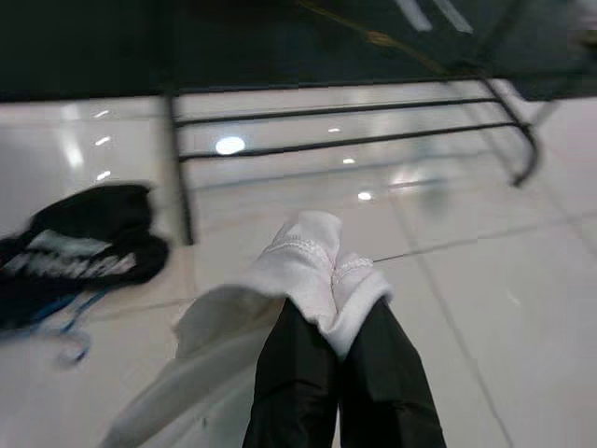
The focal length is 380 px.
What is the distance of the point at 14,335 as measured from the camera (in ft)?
2.19

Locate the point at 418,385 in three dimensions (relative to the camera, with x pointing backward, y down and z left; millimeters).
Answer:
(-66, 29, -21)

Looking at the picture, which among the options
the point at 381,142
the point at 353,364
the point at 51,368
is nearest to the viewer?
the point at 353,364

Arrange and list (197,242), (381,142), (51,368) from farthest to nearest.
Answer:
(381,142), (197,242), (51,368)

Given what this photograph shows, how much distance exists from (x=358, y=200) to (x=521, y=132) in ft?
1.84

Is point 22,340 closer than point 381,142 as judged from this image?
Yes

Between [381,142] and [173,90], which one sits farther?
[381,142]

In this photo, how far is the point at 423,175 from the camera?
1.09 metres

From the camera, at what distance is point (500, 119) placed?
4.250 feet

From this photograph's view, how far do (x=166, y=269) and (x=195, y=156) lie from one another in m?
0.25

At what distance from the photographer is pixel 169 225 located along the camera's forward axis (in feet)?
2.76

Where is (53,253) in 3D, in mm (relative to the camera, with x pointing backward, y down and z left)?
(-711, 57, 473)

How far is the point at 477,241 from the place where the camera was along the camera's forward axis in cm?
101.5

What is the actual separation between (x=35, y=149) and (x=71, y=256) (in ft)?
1.07

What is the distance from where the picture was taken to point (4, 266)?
0.69m

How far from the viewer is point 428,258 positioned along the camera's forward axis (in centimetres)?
95.0

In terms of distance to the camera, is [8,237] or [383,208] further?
[383,208]

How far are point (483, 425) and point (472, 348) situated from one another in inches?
6.13

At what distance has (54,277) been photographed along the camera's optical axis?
70.1cm

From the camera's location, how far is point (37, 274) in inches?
27.35

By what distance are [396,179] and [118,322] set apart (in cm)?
77.3

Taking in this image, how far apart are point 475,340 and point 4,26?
145.1 centimetres

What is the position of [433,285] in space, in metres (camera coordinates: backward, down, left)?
(-0.914, 0.151, -0.322)
